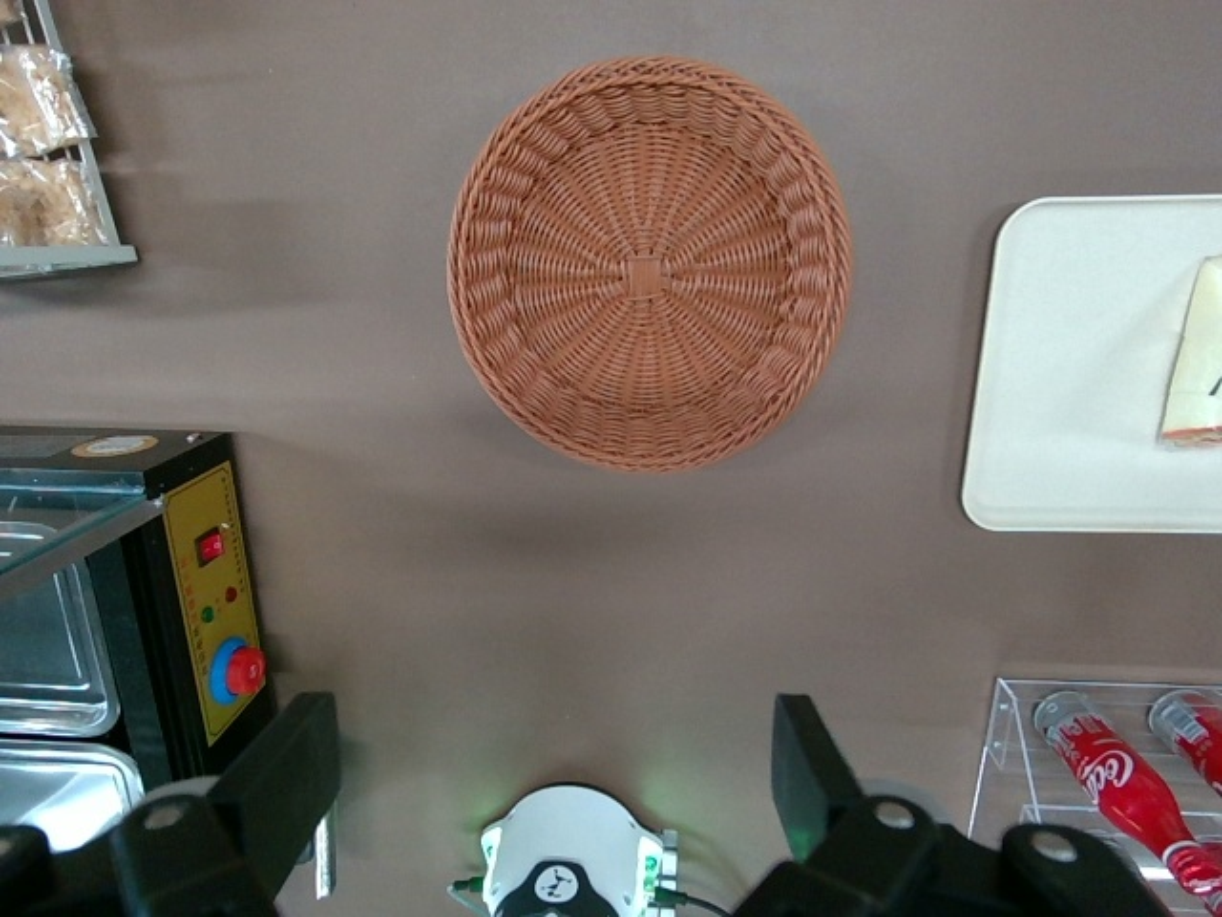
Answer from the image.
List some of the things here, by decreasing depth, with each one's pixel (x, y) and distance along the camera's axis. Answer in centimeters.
- clear plastic bin: [1022, 780]; 70.7 cm
- silver metal tray: [73, 793]; 65.1 cm
- silver metal tray: [56, 675]; 62.7 cm
- black and yellow oven: [132, 658]; 58.2 cm
- brown wicker basket: [650, 260]; 57.3 cm
- white rectangular tray: [1087, 302]; 56.9 cm
- red soda bottle: [1123, 786]; 56.7 cm
- plastic bread bag: [42, 203]; 55.5 cm

